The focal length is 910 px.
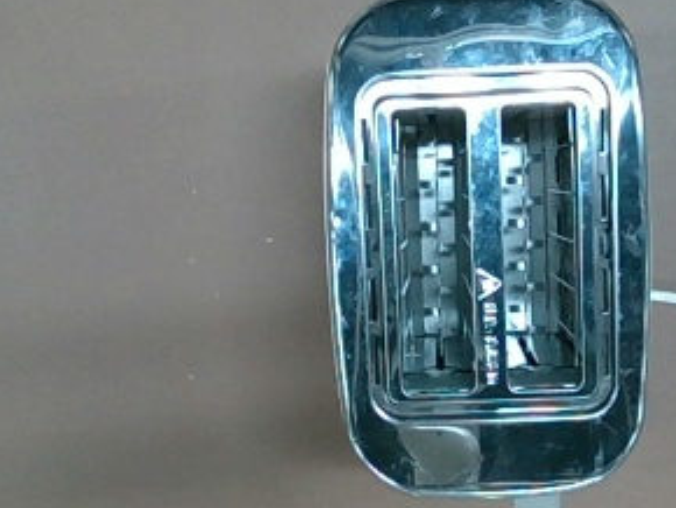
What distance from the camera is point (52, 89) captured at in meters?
0.632

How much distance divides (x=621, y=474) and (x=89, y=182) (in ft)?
1.375

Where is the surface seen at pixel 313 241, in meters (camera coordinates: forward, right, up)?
(0.621, -0.016, 0.008)

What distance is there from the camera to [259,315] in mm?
630

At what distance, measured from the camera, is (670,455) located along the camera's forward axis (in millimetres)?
606

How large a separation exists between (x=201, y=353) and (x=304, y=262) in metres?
0.097

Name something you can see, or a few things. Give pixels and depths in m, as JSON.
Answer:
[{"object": "empty toaster", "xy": [488, 241], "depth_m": 0.429}]

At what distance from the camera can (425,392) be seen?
447 millimetres

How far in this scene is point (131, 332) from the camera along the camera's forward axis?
642mm

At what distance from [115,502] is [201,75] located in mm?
307

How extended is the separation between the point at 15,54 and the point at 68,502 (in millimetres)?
315

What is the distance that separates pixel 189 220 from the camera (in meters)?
0.630

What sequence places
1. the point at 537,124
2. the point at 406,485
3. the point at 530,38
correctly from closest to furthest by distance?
the point at 530,38
the point at 406,485
the point at 537,124

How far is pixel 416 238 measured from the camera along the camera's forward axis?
0.537 meters

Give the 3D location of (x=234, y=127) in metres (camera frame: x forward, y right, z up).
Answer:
(0.620, -0.069, 0.086)

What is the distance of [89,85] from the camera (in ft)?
2.063

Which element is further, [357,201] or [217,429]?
[217,429]
